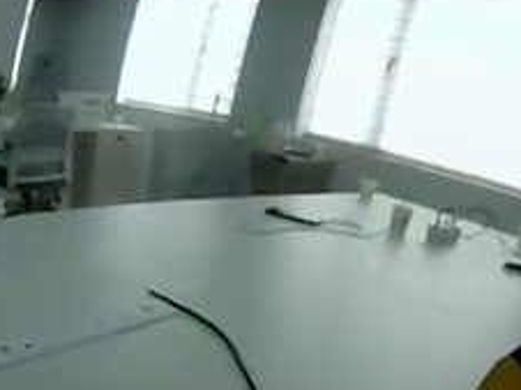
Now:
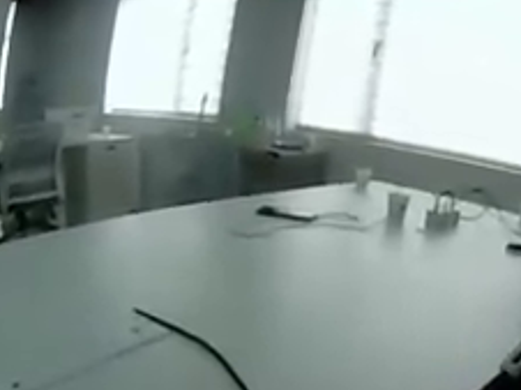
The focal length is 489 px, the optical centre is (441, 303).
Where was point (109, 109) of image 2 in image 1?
[122, 99]
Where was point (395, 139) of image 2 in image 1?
[401, 154]
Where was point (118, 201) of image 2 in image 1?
[125, 191]
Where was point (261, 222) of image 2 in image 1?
[268, 222]
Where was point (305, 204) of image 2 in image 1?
[311, 208]
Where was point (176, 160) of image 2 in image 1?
[186, 155]
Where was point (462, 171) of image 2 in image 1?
[464, 191]
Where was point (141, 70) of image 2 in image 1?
[157, 63]
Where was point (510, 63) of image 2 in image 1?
[520, 89]
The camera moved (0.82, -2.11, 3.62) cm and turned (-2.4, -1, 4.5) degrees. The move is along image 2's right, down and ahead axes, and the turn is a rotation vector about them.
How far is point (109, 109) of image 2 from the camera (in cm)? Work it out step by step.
Same point in image 1: (122, 99)
Lens distortion: too large to triangulate
Depth by eye: about 361.4 cm
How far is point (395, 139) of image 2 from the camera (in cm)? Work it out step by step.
Same point in image 1: (401, 154)
Lens distortion: too large to triangulate
Depth by eye: about 263.5 cm
